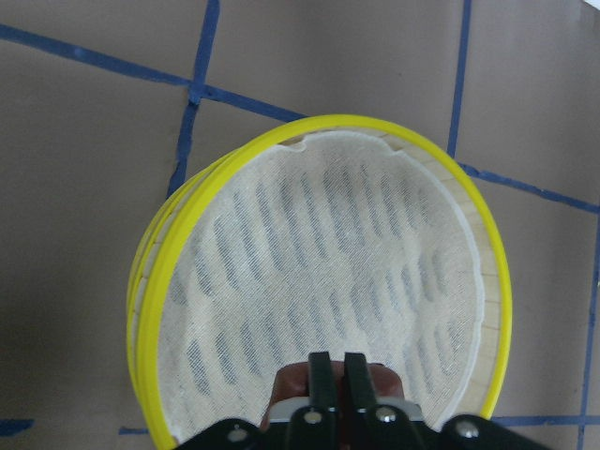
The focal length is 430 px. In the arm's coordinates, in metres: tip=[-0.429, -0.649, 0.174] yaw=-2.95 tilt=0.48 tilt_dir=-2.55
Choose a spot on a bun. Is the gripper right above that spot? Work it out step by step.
Bun: pixel (292, 382)
Going straight down, the gripper lands at: (254, 340)
Error right in the picture ≈ -0.016 m, ignoring height (the point only appears right of the landing spot because of the viewpoint)
Error up in the picture ≈ 0.001 m
Picture right, in the arm's axes = (cos(yaw), sin(yaw)) = (cos(-2.95), sin(-2.95)) = (-0.982, -0.190)
Picture up, in the arm's axes = (-sin(yaw), cos(yaw)) = (0.190, -0.982)
Move = error right · picture right + error up · picture up = -0.016 · (-0.982, -0.190) + 0.001 · (0.190, -0.982) = (0.016, 0.002) m
New position = tip + move = (-0.429, -0.649) + (0.016, 0.002) = (-0.413, -0.647) m
Distance to move = √(0.016² + 0.002²) = 0.016 m
Lined up (within 0.02 m)? 0.016 < 0.02, so yes
